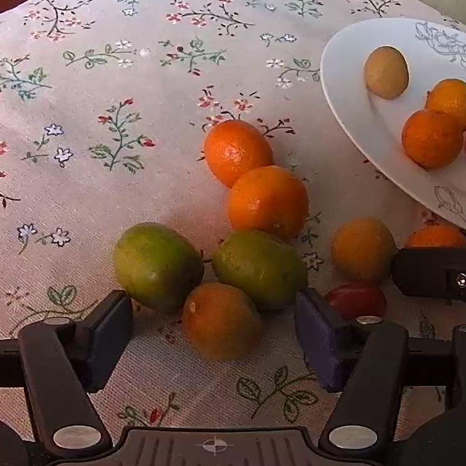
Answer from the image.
Operator: If the gripper were directly over the red cherry tomato at column 354, row 299 but should be over the small orange at column 220, row 318, which way should it shift to correct the error, right or left?
Robot: left
Operator: To get the red cherry tomato at column 354, row 299 more centred, should the arm rotate the camera a bit right?
Robot: yes
Operator: If the arm was aimed at the small orange at column 220, row 318 but stopped at the dull orange-brown fruit at column 363, row 249, on which side of its target did it miss, right or left?
Robot: right
